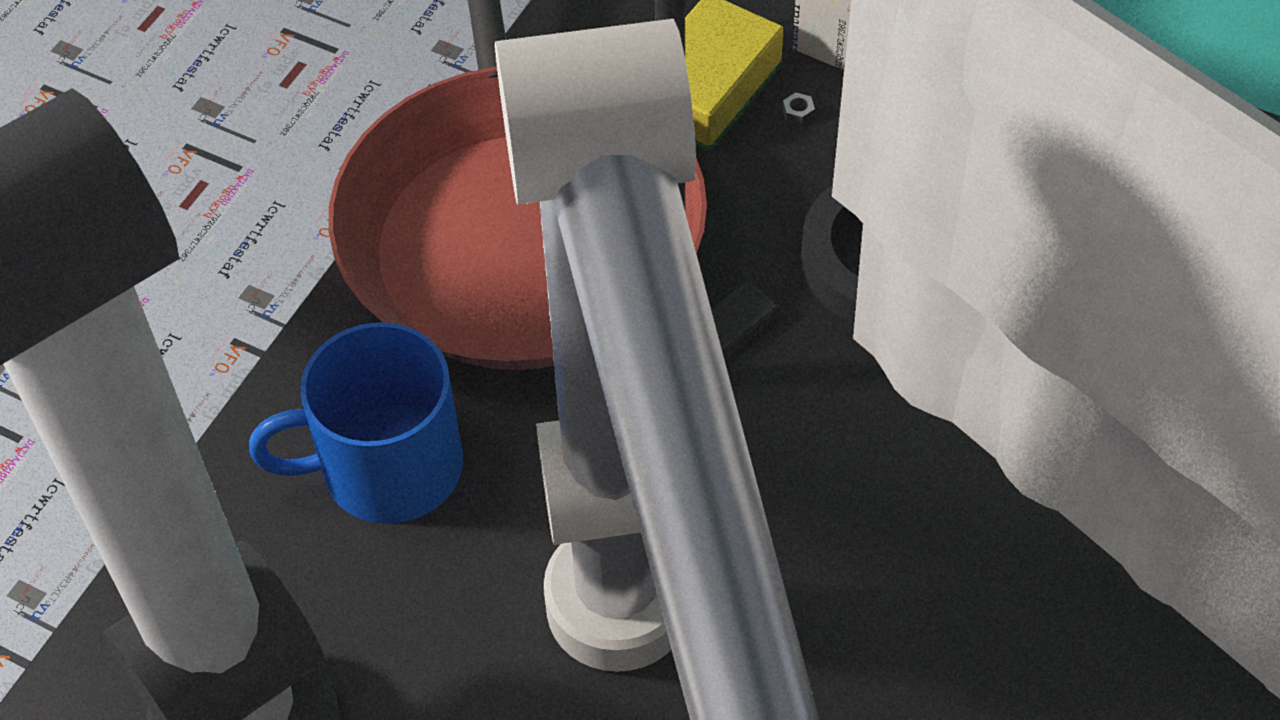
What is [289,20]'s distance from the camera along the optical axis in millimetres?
2301

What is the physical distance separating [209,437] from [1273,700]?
643mm

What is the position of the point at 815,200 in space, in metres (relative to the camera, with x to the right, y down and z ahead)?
(0.113, -0.103, 1.289)

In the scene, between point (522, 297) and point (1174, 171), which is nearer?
point (1174, 171)

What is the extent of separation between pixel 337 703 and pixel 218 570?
20.0 centimetres

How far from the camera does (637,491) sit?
2.473 feet

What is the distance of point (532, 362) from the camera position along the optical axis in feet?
3.983

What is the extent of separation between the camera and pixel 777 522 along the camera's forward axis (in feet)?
3.878

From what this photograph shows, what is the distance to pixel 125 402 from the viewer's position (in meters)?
0.810

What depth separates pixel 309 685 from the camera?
1.090 meters

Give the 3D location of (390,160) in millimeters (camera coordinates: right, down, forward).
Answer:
(-165, -132, 1316)

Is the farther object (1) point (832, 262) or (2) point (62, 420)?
(1) point (832, 262)

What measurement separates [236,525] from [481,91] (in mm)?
342

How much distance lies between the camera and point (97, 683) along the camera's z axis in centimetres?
113.1

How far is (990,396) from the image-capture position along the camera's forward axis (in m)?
1.004

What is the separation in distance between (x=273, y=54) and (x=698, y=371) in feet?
5.338

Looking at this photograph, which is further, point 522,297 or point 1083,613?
point 522,297
